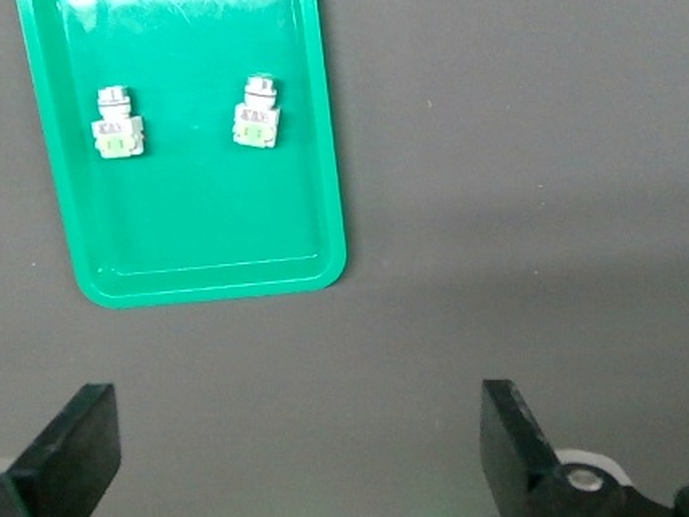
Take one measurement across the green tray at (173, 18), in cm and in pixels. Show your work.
Physical size ~ 26.0 cm
Opposite edges: (46, 137), (327, 102)
Apparent size = sqrt((327 - 46)**2 + (137 - 102)**2) = 283 px
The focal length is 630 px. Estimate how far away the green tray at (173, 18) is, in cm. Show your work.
Depth = focal length * physical size / apparent size = 630 * 26.0 / 283 = 57.9 cm
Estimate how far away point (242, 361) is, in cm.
64.5
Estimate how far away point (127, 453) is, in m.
0.68
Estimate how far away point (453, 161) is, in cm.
59.1
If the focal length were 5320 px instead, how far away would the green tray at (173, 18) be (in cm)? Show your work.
Depth = focal length * physical size / apparent size = 5320 * 26.0 / 283 = 488.8 cm
